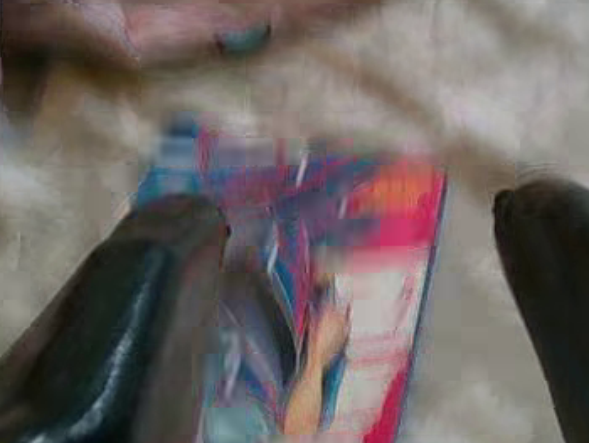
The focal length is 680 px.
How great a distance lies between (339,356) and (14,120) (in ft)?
0.725

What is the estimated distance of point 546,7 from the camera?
382mm

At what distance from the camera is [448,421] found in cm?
25.4

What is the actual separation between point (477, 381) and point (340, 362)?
0.054 m

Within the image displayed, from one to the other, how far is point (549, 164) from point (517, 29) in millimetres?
101

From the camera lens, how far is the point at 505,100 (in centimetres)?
34.4

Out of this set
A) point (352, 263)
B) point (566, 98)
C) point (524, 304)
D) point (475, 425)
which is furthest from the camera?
point (566, 98)

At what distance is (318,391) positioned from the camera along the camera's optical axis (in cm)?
26.0

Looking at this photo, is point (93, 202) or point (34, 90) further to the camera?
point (34, 90)

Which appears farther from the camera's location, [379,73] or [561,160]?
[379,73]

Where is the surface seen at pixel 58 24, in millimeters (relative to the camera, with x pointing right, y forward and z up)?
(-126, 361, 105)

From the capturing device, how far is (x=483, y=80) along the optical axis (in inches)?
13.89

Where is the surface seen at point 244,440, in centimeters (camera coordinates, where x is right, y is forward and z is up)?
(-1.8, 25.2, -8.0)

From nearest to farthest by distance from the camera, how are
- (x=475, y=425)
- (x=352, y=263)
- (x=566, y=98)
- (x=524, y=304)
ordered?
(x=524, y=304), (x=475, y=425), (x=352, y=263), (x=566, y=98)

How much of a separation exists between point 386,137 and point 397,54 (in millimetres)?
63

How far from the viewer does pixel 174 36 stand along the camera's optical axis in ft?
1.198

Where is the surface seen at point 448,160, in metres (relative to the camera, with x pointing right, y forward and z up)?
(0.075, 0.321, 0.029)

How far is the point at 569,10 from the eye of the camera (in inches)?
14.90

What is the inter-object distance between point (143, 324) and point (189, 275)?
12 mm

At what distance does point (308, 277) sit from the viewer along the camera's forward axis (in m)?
0.288

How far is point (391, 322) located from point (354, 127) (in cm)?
11.3

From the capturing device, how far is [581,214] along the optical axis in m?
0.078

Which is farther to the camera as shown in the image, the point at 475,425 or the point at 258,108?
the point at 258,108
